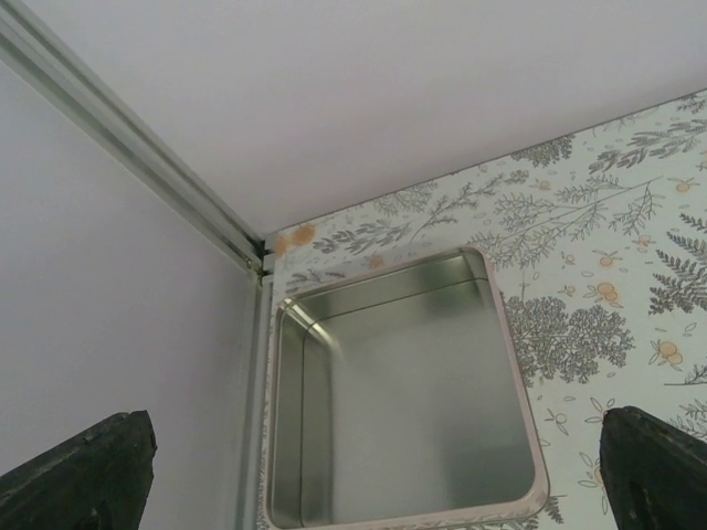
3D dist the surface at (179,341) to the surface at (44,241) - 14 cm
measured distance the surface at (71,363) to the surface at (67,202) - 13 cm
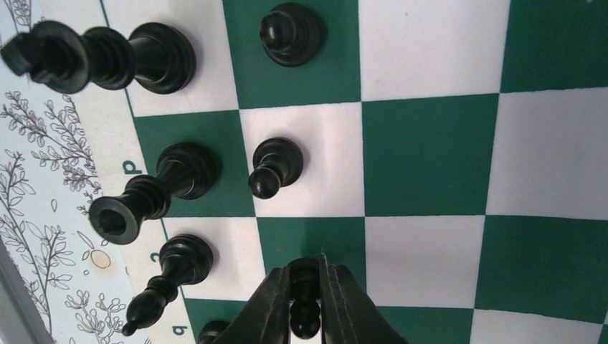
3D dist the surface at (506,29) to the surface at (399,38) - 3 cm
measured distance the surface at (573,54) to the surface at (244,23) - 9 cm
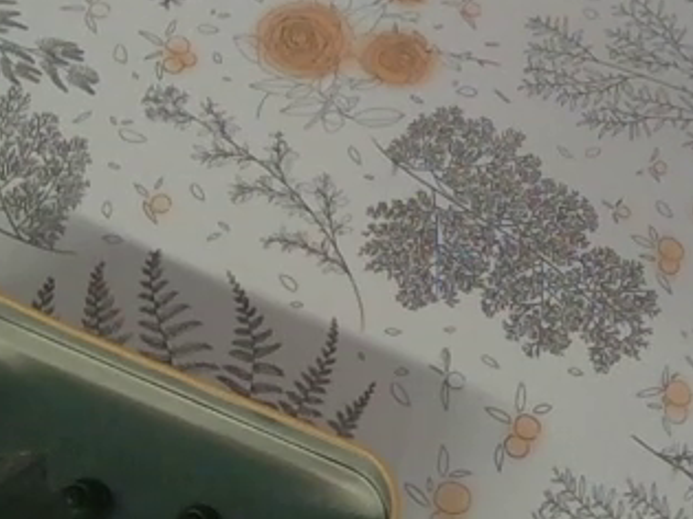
3D dist the surface at (603,326) to the surface at (335,484) - 12 cm
measured distance the surface at (58,210) to the surface at (203,315) - 7 cm
